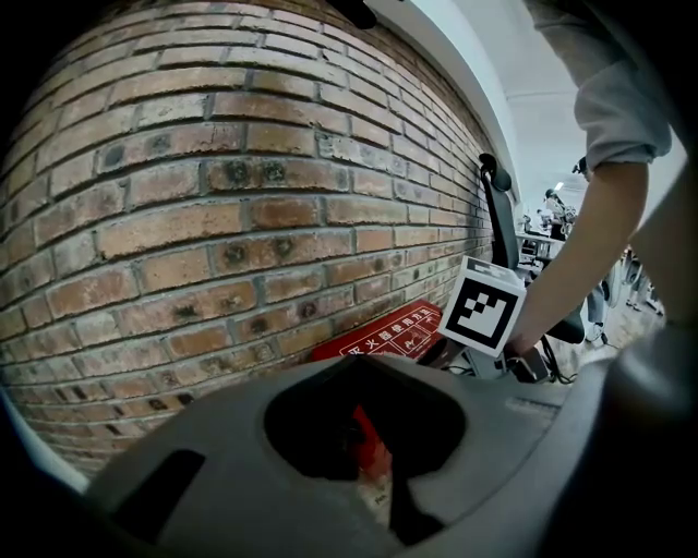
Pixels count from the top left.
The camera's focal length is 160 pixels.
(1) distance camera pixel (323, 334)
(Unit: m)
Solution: 0.338 m
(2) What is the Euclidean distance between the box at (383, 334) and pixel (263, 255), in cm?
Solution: 27.7 cm
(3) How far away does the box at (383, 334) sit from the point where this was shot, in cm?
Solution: 34.0 cm
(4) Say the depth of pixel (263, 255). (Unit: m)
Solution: 0.235 m
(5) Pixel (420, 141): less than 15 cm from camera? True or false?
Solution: false
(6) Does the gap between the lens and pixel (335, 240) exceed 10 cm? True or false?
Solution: true
